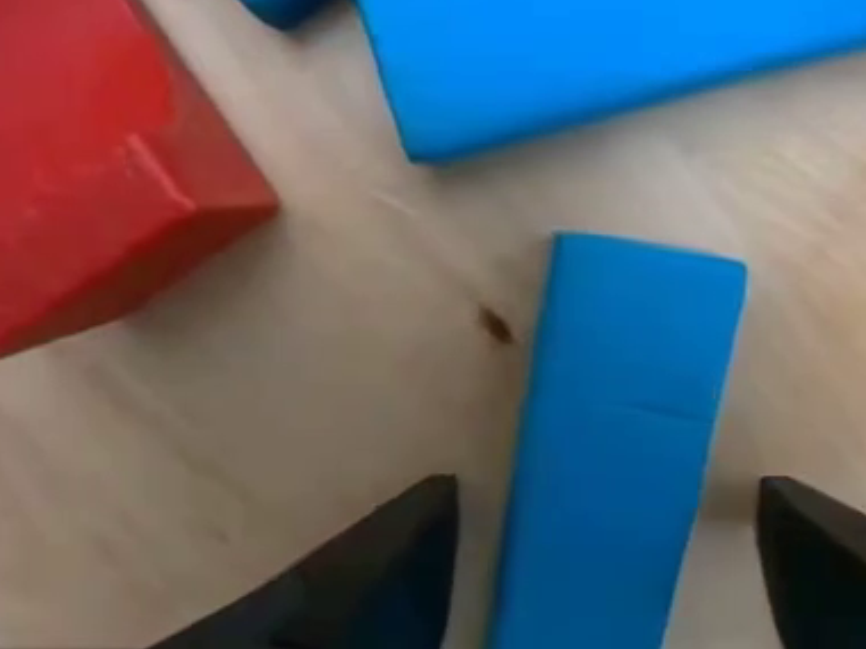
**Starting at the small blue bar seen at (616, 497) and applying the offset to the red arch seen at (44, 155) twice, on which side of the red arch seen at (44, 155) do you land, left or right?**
Left

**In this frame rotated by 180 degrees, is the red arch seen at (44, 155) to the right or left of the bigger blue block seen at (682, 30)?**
Right

